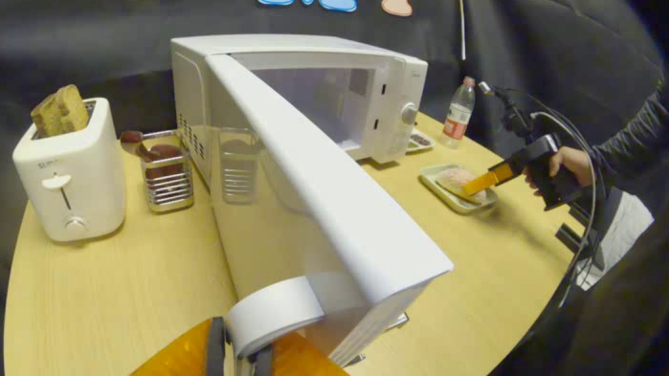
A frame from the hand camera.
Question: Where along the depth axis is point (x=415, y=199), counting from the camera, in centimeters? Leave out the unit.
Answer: 62

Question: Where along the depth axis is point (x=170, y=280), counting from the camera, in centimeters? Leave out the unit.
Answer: 33

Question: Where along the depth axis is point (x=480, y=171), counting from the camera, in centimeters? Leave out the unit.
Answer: 81

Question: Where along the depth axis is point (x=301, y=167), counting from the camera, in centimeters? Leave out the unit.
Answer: 14

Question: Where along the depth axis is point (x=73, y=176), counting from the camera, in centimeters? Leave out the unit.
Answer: 27

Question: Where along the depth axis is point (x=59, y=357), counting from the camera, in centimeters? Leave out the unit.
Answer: 18

